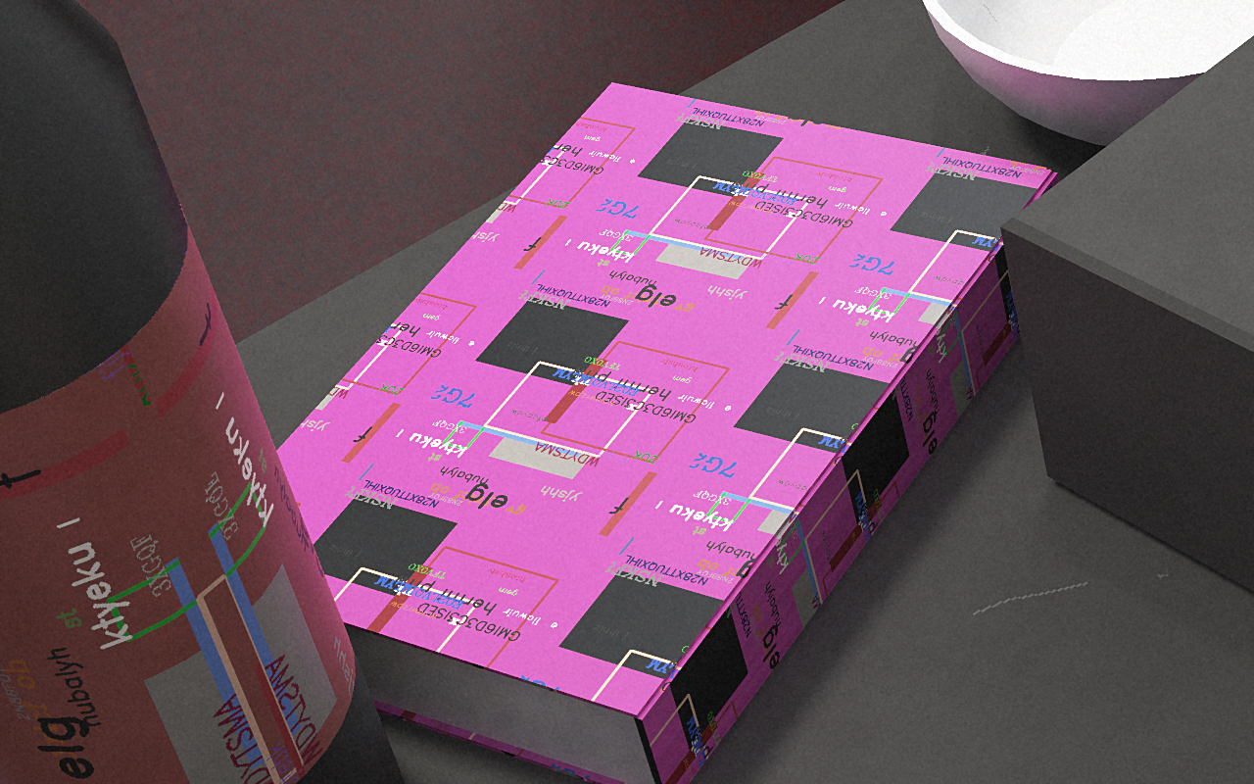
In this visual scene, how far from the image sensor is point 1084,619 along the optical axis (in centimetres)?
67.9

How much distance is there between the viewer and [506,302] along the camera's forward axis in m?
0.757

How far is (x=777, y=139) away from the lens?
78.1 cm

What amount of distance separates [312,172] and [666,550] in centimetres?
168.5

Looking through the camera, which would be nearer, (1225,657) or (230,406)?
(230,406)

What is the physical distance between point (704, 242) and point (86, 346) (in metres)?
0.225

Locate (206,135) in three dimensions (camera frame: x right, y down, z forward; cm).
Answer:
(-30.6, -18.6, 240.6)

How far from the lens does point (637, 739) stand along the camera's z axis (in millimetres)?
658

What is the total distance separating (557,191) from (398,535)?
4.60 inches

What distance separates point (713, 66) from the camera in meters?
2.330

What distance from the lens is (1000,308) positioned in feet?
2.429

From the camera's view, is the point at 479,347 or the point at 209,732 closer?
the point at 209,732

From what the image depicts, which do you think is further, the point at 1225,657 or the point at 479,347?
the point at 479,347

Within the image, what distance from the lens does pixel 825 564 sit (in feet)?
2.289

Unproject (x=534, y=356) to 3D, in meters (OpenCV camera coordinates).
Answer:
(-0.021, -0.008, 0.740)

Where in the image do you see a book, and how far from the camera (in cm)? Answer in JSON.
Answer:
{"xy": [651, 423], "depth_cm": 71.4}

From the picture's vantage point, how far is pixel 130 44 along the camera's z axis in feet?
8.280

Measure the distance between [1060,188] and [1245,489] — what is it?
2.81 inches
